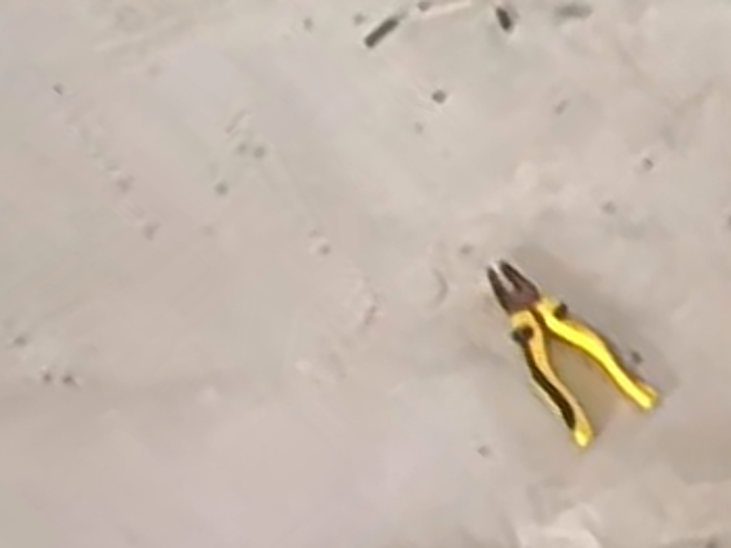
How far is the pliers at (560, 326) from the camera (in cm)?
129.1
